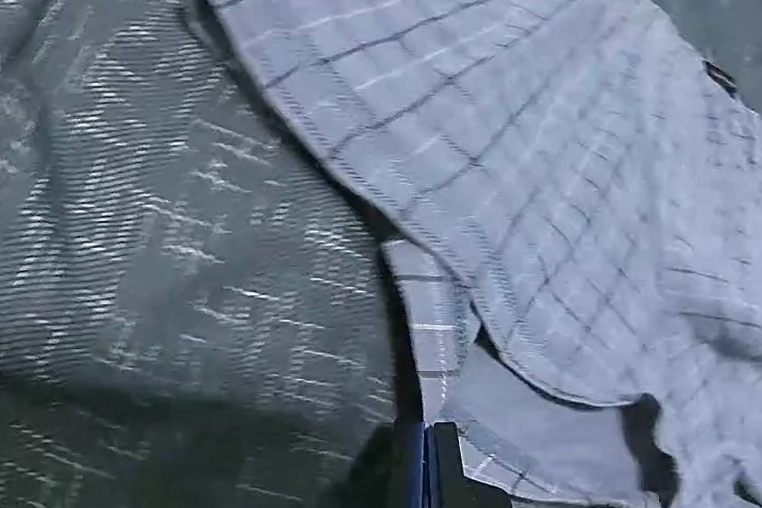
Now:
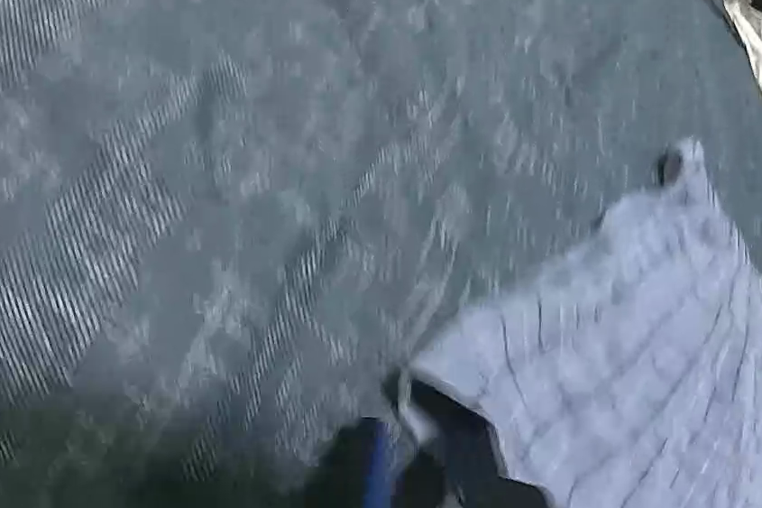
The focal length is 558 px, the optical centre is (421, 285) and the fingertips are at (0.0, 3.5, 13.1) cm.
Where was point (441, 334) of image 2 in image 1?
out of view
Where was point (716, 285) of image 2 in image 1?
out of view
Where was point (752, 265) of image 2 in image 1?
out of view
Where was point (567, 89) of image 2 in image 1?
out of view
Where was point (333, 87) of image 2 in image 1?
out of view
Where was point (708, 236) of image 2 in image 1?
out of view
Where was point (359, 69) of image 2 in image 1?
out of view
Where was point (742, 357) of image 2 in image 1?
[637, 63]
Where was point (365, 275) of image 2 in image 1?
out of view
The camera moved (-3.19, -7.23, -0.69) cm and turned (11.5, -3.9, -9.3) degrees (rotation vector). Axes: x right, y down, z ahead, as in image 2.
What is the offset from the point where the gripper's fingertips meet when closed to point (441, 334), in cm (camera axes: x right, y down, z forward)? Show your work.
Match in image 1: out of view, so can't triangulate
Estimated depth ≈ 14.4 cm
Right of the camera = (x − centre x) × depth ÷ focal length = (441 − 421) × 14.4 ÷ 558 = 0.5 cm
Down from the camera = (y − centre y) × depth ÷ focal length = (334 − 285) × 14.4 ÷ 558 = 1.3 cm
Offset = (right, down, depth) − fingertips = (0.5, 1.3, 14.4) − (0.0, 3.5, 13.1) = (0.5, -2.2, 1.3) cm
Is that point where the fingertips would close? no
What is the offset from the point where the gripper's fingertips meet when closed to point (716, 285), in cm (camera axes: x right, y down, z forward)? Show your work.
Match in image 1: out of view, so can't triangulate
Estimated depth ≈ 24.0 cm
Right of the camera ≈ 14.1 cm
Down from the camera ≈ 0.0 cm
Offset = (right, down, depth) − fingertips = (14.1, 0.0, 24.0) − (0.0, 3.5, 13.1) = (14.1, -3.5, 10.9) cm
Is that point where the fingertips would close? no
